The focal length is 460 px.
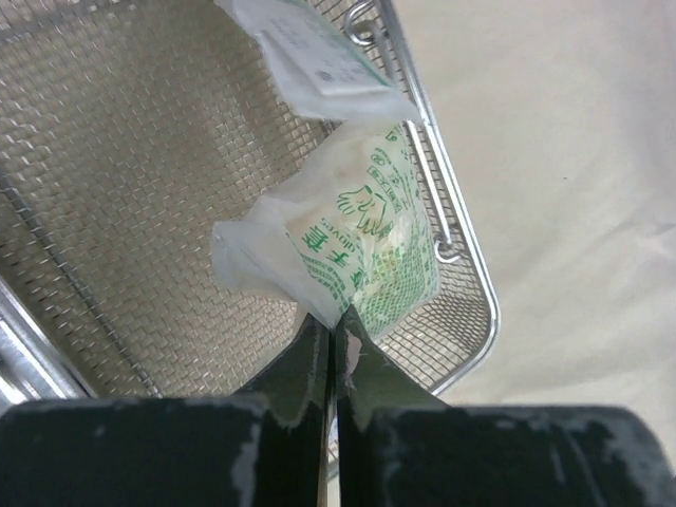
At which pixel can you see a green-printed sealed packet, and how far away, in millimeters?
(364, 248), 139 millimeters

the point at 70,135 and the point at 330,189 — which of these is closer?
the point at 330,189

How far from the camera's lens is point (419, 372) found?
0.250m

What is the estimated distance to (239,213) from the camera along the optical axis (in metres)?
0.242

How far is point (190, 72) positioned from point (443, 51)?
0.501ft

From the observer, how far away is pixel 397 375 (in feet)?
0.283

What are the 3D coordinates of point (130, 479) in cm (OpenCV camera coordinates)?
(-1.4, 1.5, 3.0)

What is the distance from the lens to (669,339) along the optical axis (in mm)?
434

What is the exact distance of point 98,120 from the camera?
20.9 centimetres

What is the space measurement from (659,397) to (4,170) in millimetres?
553

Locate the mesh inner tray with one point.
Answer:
(148, 211)

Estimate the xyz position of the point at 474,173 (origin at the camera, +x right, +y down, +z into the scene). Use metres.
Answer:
(0.092, -0.053, 0.305)

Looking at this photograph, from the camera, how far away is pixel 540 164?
0.329m

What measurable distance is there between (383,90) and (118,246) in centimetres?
14.8

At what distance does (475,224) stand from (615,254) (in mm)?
156

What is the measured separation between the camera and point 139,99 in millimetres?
214

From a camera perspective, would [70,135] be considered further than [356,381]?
Yes

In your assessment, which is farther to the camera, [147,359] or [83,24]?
[147,359]

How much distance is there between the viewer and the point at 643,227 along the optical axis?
1.283ft
